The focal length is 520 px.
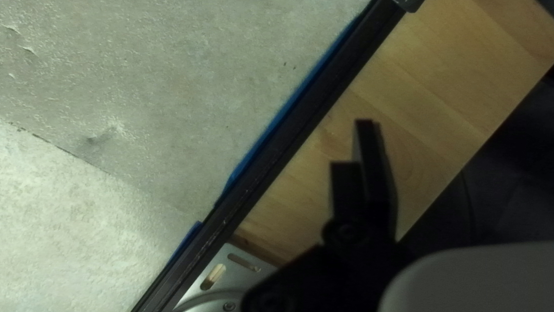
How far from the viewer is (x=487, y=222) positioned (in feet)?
4.70

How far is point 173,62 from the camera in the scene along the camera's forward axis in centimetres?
35.4

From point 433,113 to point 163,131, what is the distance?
206 millimetres

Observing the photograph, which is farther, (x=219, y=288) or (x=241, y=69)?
(x=219, y=288)

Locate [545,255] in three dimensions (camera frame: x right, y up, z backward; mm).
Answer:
(41, -15, -78)

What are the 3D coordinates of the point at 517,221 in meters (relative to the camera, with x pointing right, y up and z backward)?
(0.683, -0.187, -1.444)

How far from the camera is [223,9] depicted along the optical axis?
343mm

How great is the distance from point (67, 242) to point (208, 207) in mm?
106

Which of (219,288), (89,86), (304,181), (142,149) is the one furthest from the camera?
(219,288)

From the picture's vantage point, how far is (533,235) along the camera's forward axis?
1.47 meters

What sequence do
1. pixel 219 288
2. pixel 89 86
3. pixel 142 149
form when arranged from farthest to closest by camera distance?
pixel 219 288
pixel 142 149
pixel 89 86

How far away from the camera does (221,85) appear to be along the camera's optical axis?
365 mm

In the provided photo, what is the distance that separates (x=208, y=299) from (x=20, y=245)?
0.15m

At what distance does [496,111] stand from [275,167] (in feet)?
0.61

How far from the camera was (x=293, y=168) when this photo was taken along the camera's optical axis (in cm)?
40.5

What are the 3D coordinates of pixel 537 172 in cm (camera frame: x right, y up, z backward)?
(72.1, -4.6, -139.2)

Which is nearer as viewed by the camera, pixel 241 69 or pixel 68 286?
pixel 241 69

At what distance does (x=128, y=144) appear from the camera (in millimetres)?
375

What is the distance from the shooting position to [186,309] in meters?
0.45

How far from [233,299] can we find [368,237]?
35.9 centimetres

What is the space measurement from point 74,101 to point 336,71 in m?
0.18

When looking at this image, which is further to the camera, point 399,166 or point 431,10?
point 399,166

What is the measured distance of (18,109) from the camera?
35.4 cm
